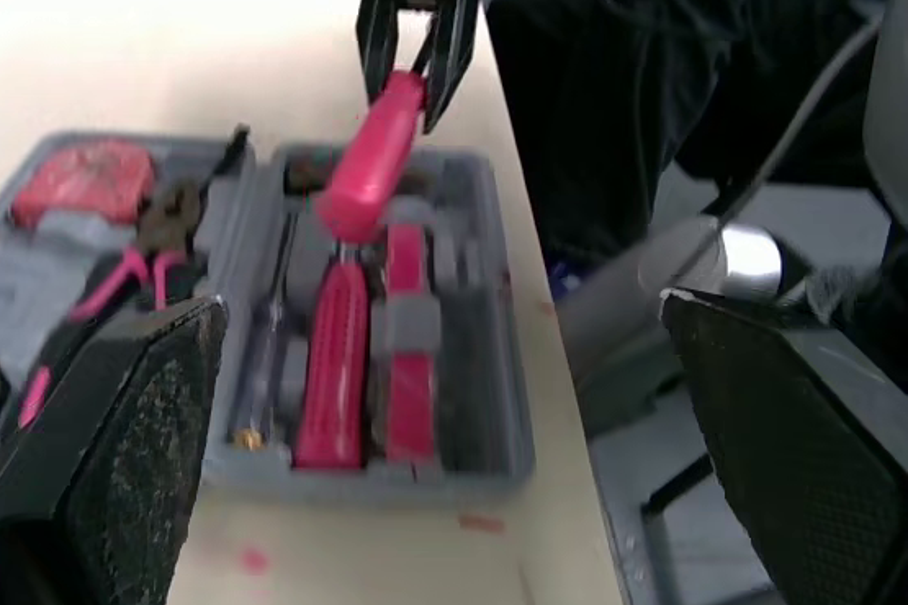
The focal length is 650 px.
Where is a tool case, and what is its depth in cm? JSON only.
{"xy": [4, 275], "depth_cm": 27.4}
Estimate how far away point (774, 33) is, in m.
0.769
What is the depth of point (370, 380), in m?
0.249
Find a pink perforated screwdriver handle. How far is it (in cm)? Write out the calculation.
Pixel: (364, 180)
Endpoints: (348, 143), (402, 168)
Size in the image = sqrt((402 - 348)^2 + (168 - 143)^2) = 60 px
True size: about 1.9 cm
Distance from the camera = focal length * true size / size in the image = 650 * 1.9 / 60 = 20.6 cm
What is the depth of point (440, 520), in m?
0.214
